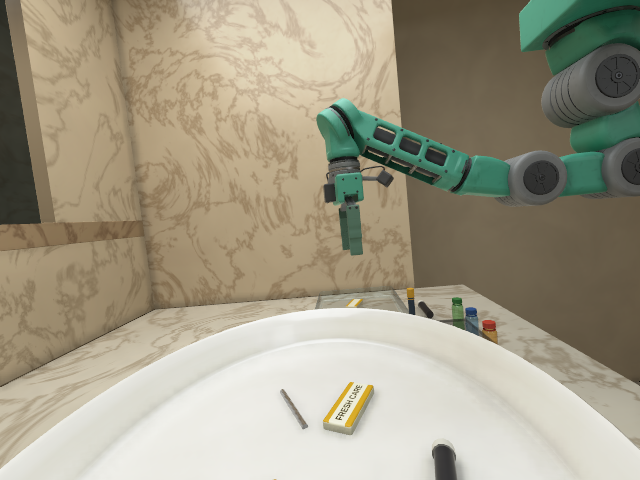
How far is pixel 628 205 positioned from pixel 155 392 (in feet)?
8.56

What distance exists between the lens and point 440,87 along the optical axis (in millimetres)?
1954

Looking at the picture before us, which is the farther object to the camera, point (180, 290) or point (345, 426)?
point (180, 290)

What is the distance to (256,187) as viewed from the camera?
4.421 ft

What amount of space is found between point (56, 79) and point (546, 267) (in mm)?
2568

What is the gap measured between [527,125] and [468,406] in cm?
200.9

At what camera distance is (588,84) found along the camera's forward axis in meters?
0.55

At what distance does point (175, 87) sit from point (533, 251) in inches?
85.75

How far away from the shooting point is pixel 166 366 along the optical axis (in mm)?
621

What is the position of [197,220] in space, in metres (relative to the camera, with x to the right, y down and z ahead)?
(-0.532, -0.085, 1.377)

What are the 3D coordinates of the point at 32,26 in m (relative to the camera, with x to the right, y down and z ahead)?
(-0.870, -0.646, 0.960)

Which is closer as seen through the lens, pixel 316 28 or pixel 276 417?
pixel 276 417

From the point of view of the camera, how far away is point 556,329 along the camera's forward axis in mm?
2018

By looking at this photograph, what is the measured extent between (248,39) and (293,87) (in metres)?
0.27

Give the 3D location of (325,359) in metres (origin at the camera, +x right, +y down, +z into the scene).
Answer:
(0.013, 0.273, 0.724)

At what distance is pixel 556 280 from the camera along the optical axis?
1995mm

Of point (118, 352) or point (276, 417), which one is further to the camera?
point (118, 352)

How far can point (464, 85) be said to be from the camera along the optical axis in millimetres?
1944

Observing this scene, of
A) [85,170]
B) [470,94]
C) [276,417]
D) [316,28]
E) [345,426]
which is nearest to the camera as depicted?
[345,426]

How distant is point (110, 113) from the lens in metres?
1.26

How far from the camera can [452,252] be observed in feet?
6.65

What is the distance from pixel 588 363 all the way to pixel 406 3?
2133mm

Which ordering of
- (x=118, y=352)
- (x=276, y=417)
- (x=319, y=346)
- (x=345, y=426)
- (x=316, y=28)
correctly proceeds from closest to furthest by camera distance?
(x=345, y=426) < (x=276, y=417) < (x=319, y=346) < (x=118, y=352) < (x=316, y=28)
